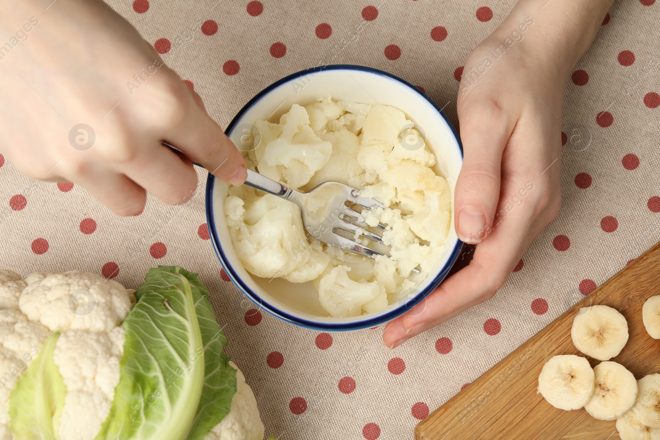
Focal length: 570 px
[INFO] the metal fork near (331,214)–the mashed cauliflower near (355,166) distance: 2.8 cm
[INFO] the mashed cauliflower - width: 10.8 cm
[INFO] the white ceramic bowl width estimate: 12.9 cm
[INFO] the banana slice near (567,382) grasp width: 2.9 cm
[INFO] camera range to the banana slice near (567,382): 29.5 cm
